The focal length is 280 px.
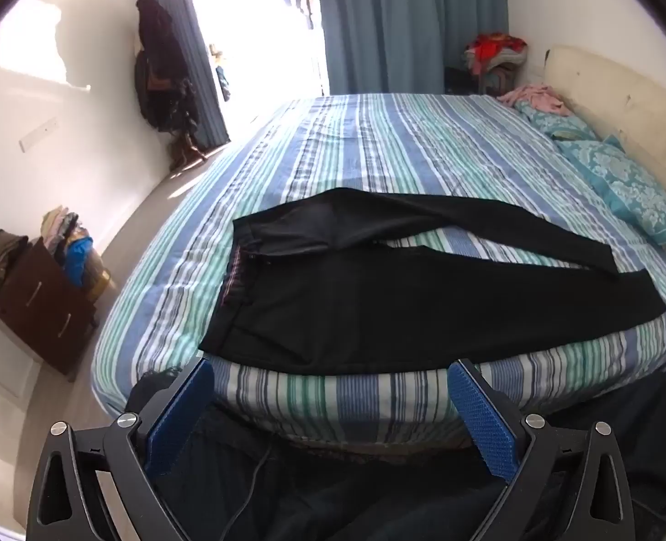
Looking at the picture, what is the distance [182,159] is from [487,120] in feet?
8.209

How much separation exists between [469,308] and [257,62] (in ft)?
11.265

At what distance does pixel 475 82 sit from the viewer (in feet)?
6.005

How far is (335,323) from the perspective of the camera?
388 mm

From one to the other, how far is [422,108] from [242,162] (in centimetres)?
98.4

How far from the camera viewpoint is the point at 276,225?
0.581 m

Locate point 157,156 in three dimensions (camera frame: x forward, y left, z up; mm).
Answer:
(2060, 1587, 1055)

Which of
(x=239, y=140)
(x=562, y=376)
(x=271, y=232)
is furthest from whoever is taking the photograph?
(x=239, y=140)

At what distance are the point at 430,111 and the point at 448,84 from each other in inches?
46.79

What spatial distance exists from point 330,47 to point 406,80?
71.0 centimetres

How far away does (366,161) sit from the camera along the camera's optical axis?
796mm

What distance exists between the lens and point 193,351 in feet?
1.261

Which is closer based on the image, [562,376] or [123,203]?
[562,376]

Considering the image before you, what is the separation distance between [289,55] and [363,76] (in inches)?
40.63

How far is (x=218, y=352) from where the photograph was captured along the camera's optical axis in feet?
1.221

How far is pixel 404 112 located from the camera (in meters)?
1.216

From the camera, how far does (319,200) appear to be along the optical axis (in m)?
0.636

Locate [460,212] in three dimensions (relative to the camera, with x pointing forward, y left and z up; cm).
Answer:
(56.0, -27.6, 12.8)

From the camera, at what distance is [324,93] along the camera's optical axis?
2381 millimetres

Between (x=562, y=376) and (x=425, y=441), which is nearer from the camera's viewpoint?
(x=562, y=376)

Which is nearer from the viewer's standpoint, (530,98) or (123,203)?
(530,98)

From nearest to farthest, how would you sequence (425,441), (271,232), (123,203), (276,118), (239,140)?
(425,441) → (271,232) → (239,140) → (276,118) → (123,203)

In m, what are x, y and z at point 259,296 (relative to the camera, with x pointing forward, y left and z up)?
(0.438, 0.117, -0.041)
